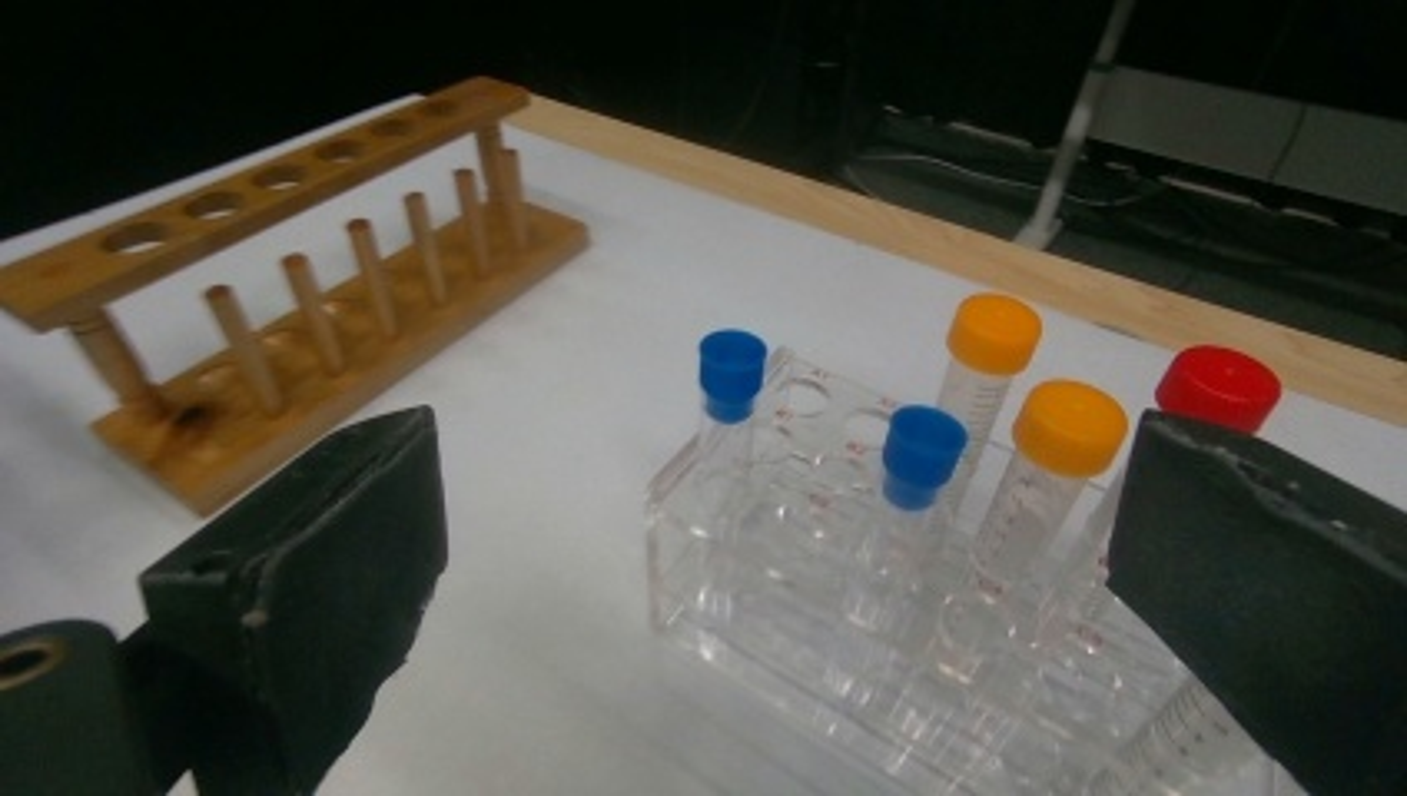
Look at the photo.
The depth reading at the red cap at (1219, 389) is 15 cm.
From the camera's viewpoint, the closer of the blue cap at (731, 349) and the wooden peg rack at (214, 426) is the blue cap.
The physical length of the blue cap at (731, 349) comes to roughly 2 cm.
